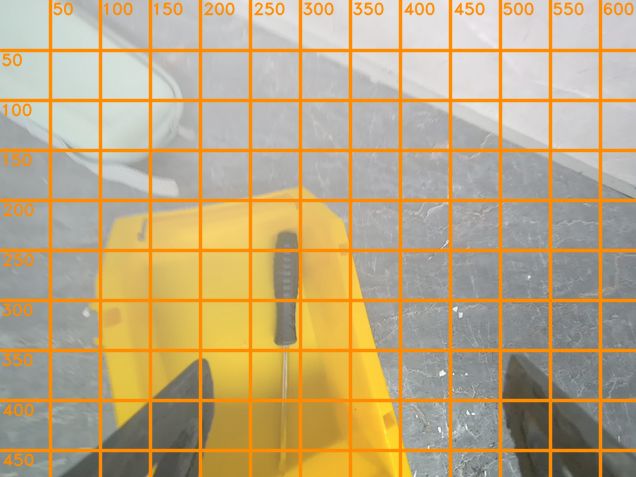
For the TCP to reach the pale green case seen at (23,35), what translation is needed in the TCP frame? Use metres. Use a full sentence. Along the gripper's own axes, the pale green case seen at (23,35) is offset from the fingertips by 0.203 metres left, 0.081 metres up and 0.159 metres forward.
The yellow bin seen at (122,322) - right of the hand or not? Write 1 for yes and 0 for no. 0
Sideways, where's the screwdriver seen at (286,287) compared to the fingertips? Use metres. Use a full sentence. To line the gripper up with the screwdriver seen at (286,287), it needs to move 0.051 metres left.
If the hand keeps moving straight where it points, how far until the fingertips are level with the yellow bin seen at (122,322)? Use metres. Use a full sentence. The yellow bin seen at (122,322) lies ahead of the gripper tips, along the gripper axis, by 0.045 metres.
